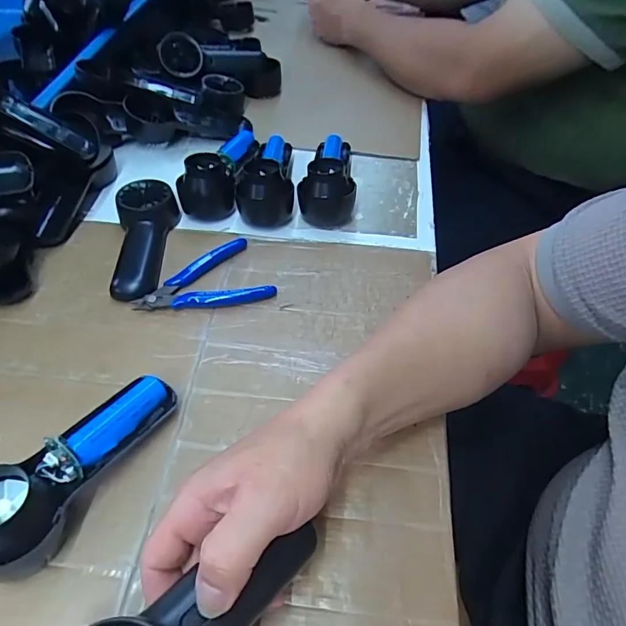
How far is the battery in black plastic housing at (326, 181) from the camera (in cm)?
50.5
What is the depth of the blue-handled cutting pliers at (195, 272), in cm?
42.0
